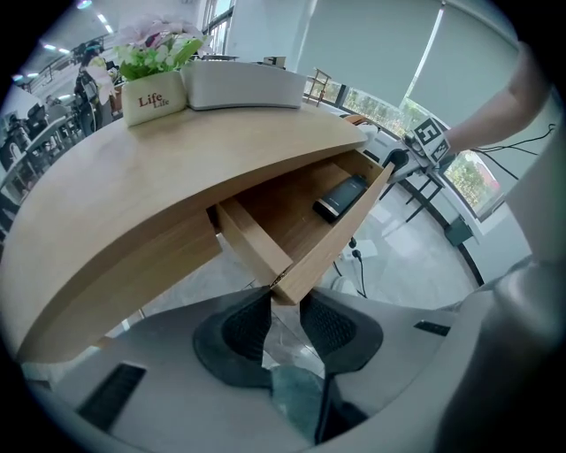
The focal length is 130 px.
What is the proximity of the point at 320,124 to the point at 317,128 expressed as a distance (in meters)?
0.043

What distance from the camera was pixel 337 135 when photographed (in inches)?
7.49

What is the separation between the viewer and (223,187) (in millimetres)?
80

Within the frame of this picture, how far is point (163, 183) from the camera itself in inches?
2.57

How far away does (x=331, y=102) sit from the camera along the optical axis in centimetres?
160.5

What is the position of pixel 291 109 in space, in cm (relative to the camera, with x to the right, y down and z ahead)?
(1.9, -26.5, 25.6)

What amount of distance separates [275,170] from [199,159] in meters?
0.060

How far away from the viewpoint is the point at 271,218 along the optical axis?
0.550ft

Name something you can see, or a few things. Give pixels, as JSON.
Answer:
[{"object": "long white box", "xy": [248, 84]}]

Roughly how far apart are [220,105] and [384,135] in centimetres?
184.0

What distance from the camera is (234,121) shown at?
14.4 cm

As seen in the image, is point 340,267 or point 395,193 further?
point 395,193

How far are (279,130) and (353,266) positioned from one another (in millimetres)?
628

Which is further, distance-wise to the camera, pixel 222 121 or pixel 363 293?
pixel 363 293

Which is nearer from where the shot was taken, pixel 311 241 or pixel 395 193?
pixel 311 241

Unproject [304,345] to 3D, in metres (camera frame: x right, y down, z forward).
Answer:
(0.074, 0.421, 0.361)

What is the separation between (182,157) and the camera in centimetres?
8.4

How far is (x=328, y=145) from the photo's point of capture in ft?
0.486
